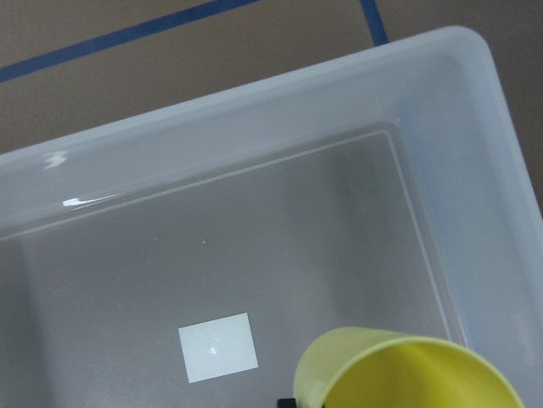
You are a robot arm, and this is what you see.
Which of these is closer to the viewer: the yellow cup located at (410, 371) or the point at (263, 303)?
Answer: the yellow cup located at (410, 371)
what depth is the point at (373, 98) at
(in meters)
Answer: approx. 0.228 meters
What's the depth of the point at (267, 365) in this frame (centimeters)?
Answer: approx. 25.6 centimeters
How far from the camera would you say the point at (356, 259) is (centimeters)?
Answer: approx. 26.0 centimeters
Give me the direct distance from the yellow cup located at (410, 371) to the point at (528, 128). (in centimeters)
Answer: approx. 17.8 centimeters
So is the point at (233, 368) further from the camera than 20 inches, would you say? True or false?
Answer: false
